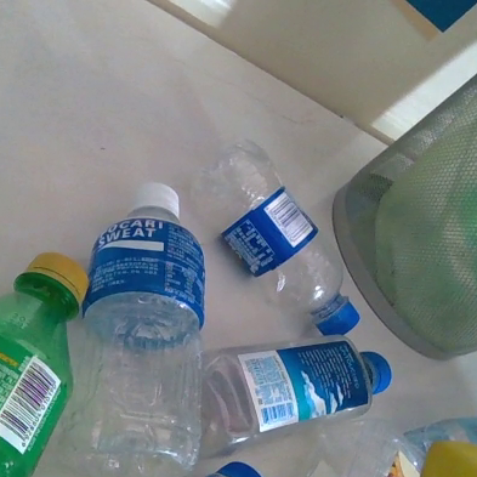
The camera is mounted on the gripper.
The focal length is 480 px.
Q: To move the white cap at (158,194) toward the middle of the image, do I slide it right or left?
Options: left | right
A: right
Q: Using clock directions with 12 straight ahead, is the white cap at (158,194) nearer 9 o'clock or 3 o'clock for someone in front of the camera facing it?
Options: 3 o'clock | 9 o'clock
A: 3 o'clock
